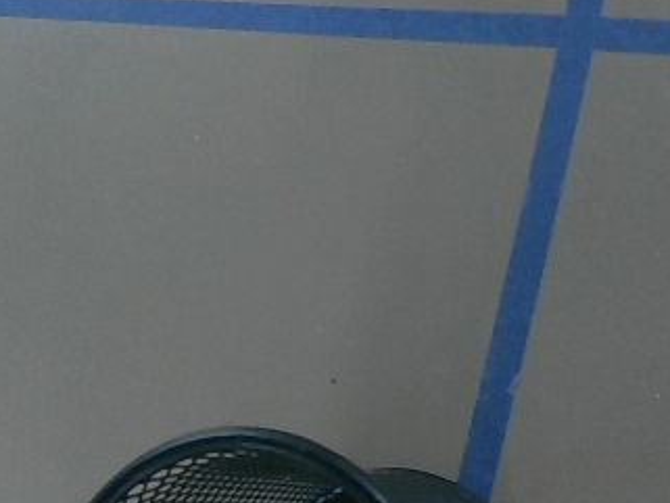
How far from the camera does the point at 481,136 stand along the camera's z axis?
286mm

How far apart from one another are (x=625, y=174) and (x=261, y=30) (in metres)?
0.129

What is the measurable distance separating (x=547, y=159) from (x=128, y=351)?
14.6 cm

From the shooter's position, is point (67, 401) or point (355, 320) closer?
point (355, 320)

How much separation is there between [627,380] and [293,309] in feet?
0.325

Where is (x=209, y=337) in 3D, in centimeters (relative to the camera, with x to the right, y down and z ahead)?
(-4.0, 2.7, 30.5)

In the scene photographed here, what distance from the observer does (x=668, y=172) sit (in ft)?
0.865

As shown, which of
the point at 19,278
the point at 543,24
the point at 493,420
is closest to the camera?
the point at 493,420

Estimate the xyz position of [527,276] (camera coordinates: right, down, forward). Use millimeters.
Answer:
(53, 7, 271)

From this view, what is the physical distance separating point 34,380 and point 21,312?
2.6 cm

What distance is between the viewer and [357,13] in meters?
0.312

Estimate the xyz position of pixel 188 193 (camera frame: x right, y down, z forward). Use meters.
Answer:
(-0.049, -0.019, 0.321)

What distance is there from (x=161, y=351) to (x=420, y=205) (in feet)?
0.315

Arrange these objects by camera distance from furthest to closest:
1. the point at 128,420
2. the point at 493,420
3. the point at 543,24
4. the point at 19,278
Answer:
the point at 19,278, the point at 128,420, the point at 543,24, the point at 493,420

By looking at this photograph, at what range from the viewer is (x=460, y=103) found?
11.47 inches

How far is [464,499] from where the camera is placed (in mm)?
257

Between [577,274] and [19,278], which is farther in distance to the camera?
[19,278]

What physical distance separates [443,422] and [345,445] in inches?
1.19

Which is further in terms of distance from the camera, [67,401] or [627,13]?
[67,401]

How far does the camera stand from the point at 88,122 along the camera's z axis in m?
0.345

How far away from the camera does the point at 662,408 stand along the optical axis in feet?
0.820

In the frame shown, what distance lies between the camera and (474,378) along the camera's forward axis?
270 mm

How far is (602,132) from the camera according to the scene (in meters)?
0.273
